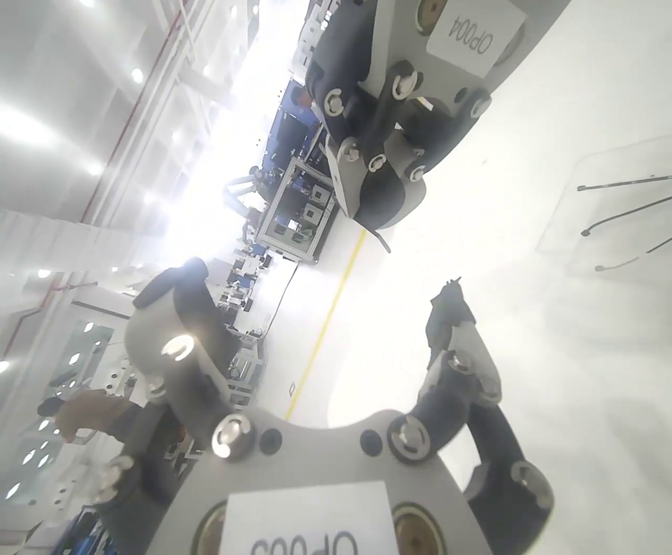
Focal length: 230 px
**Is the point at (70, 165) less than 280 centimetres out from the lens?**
nope

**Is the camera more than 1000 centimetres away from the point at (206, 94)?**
nope

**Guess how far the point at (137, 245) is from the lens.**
about 643.0 centimetres

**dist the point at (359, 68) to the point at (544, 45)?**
about 49.9 centimetres

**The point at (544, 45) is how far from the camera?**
about 35.4 centimetres

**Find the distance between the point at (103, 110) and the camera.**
about 484.4 centimetres

